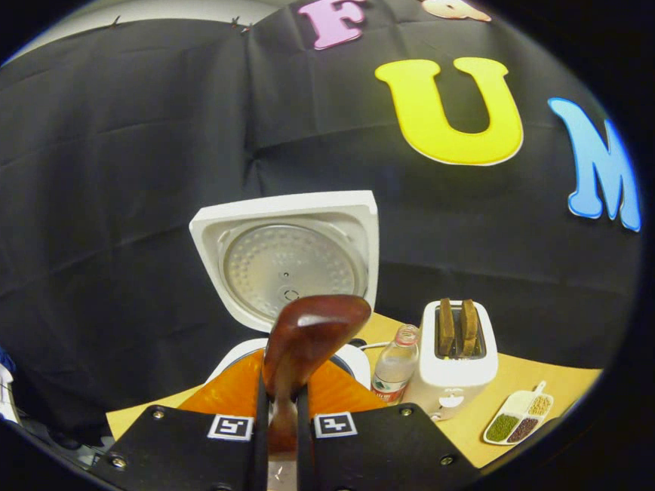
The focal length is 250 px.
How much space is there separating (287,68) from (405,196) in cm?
56.4

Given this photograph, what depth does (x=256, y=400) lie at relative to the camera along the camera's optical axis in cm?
8.0

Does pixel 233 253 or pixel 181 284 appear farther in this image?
pixel 181 284

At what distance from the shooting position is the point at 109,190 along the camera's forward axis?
552mm

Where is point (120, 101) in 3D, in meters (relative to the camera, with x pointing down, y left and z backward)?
(-0.615, 0.697, -0.471)

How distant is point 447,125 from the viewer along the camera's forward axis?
0.426 m

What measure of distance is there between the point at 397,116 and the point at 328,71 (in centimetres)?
25.3

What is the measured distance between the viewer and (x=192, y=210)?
29.97 inches

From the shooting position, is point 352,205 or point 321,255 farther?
point 321,255

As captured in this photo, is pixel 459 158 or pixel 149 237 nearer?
pixel 459 158

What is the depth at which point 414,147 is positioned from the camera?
49.2cm

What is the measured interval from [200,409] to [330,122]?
67.6 cm

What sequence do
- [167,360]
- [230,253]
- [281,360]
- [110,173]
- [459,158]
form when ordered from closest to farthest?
[281,360] < [230,253] < [459,158] < [110,173] < [167,360]

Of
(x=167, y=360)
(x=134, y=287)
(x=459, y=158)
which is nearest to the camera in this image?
(x=459, y=158)

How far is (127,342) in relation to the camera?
0.664 metres

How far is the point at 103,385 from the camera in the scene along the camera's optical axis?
55.9 cm

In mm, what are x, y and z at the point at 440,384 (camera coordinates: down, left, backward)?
(201, -161, -246)

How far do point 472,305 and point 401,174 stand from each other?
1.186 feet

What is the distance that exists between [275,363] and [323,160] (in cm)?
61.9

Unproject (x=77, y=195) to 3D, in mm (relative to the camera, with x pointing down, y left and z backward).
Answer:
(-206, 826, -469)

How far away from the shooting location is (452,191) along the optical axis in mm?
482

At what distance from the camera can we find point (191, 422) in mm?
52

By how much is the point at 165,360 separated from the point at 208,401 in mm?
1075
